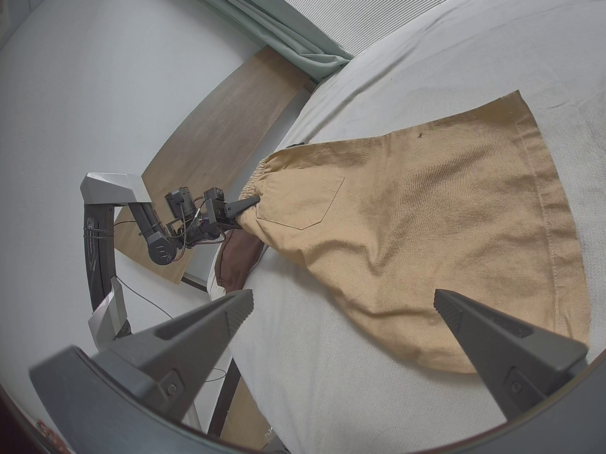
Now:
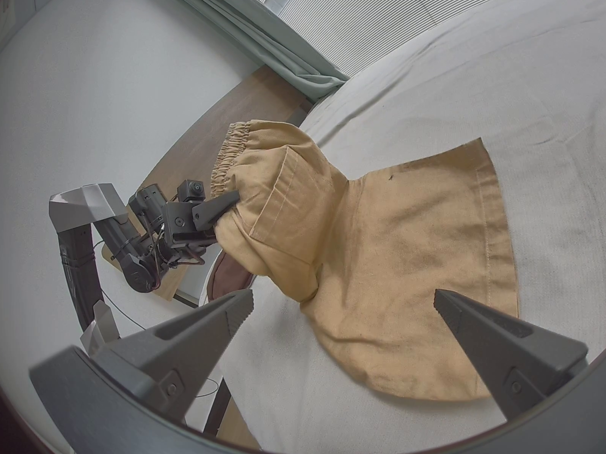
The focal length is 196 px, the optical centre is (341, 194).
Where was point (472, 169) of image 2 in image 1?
[511, 123]
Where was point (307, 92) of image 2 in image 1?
[311, 72]
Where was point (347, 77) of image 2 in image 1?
[351, 56]
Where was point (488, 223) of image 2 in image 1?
[538, 173]
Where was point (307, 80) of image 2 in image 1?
[311, 60]
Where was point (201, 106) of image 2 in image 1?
[202, 90]
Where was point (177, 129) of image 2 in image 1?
[179, 113]
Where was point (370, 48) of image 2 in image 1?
[376, 25]
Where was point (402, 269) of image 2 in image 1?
[446, 229]
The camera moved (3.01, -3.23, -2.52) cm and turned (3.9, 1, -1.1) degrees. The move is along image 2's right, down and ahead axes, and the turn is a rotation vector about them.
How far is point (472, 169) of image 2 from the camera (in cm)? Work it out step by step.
In image 1: (511, 123)
Lens distortion: too large to triangulate
Depth ≈ 18.7 cm
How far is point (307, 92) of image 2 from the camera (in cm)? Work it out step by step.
In image 1: (311, 72)
Lens distortion: too large to triangulate
Depth ≈ 124.4 cm
